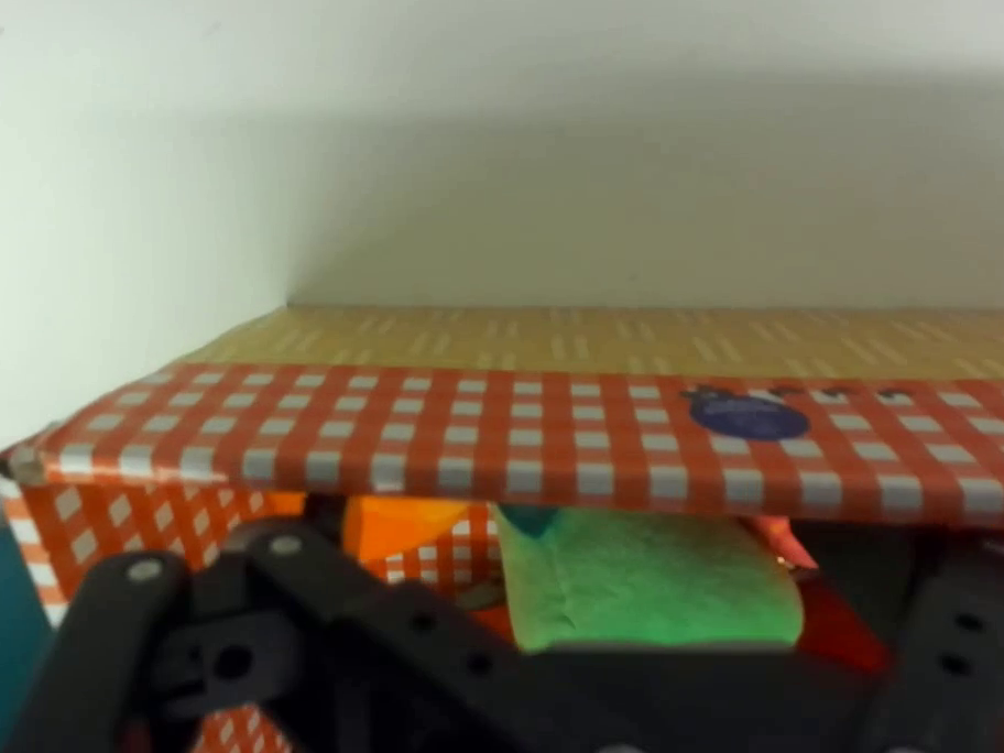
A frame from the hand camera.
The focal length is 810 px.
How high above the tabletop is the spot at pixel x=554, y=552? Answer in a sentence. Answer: It's 50 mm up.
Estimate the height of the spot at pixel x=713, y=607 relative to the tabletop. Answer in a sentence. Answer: Its height is 63 mm.
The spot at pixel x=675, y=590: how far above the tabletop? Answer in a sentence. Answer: It's 61 mm up.
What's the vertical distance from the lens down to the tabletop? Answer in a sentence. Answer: The camera is at 196 mm.
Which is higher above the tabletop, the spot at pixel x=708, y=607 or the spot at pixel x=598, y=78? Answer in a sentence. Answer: The spot at pixel x=708, y=607 is higher.
